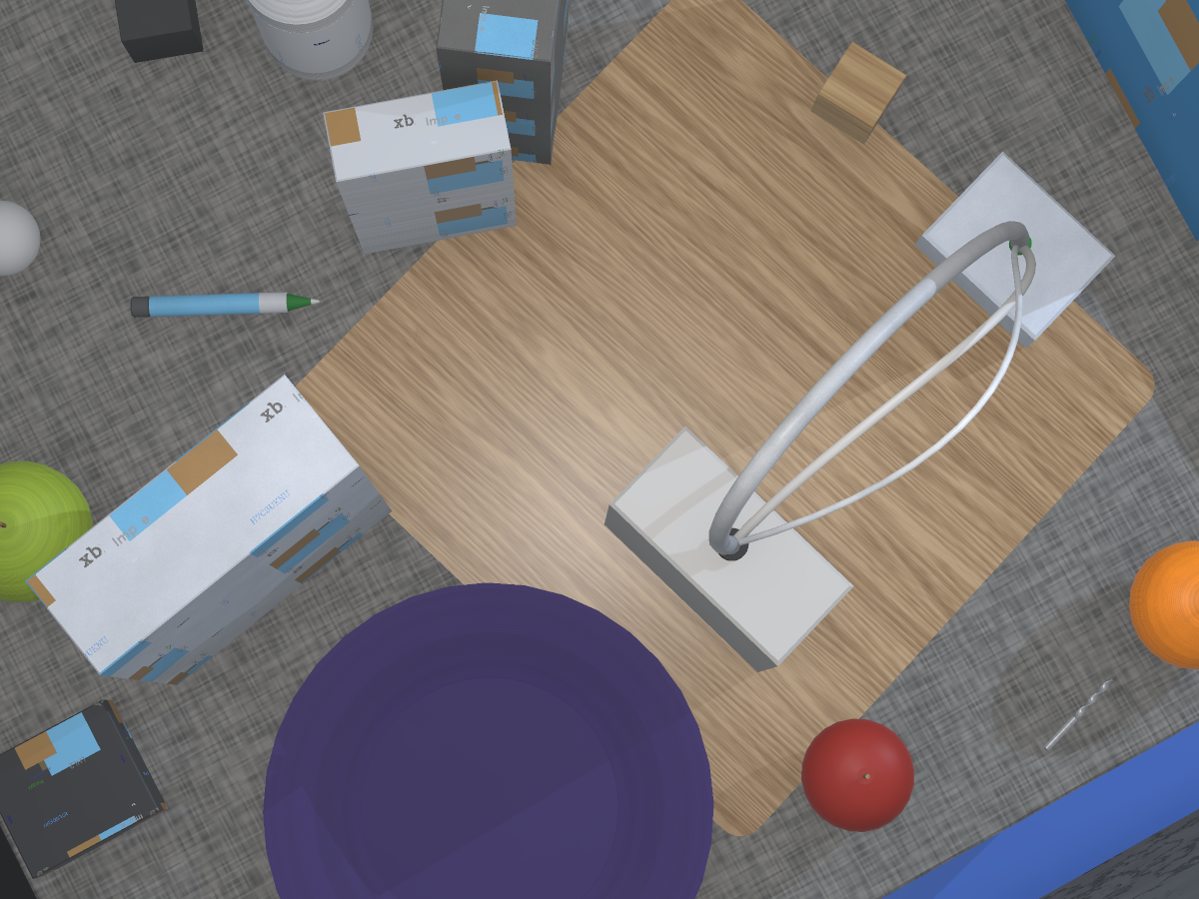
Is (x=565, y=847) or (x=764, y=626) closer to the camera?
(x=764, y=626)

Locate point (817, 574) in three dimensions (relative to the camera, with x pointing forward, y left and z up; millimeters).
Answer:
(1159, -116, -67)

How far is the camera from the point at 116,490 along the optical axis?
1.28 meters

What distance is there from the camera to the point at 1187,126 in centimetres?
124.1

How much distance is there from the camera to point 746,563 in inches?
45.64

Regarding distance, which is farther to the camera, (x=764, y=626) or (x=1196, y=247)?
(x=1196, y=247)

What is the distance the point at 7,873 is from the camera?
1535 mm

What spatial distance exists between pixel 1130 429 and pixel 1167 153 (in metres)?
0.17

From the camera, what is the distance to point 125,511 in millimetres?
1054

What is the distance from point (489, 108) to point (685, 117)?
0.21 meters

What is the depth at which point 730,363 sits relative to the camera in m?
1.29

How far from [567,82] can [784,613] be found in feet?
1.20

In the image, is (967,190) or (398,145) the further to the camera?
(967,190)

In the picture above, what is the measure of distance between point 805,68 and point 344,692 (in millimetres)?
465

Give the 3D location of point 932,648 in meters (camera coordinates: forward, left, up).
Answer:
(1.274, -0.195, -0.117)

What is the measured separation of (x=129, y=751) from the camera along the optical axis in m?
1.23

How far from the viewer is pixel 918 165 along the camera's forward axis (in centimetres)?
131.1
